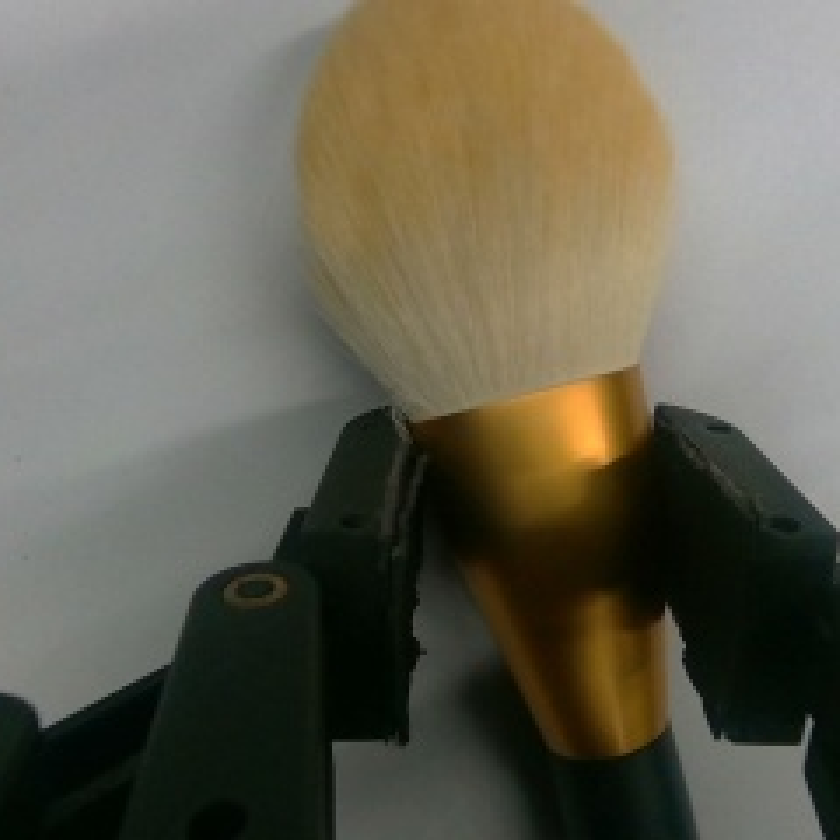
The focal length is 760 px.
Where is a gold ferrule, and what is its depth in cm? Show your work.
Pixel: (537, 456)
Endpoints: (524, 396), (613, 752)
Apparent size = sqrt((613 - 524)**2 + (752 - 396)**2) = 367 px
Actual size ~ 4.2 cm
Depth = focal length * actual size / apparent size = 760 * 4.2 / 367 = 8.7 cm
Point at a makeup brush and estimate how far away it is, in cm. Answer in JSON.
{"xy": [488, 162], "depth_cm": 8.2}
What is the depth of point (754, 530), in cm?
7.0
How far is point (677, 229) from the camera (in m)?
0.115
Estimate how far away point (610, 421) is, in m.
0.085
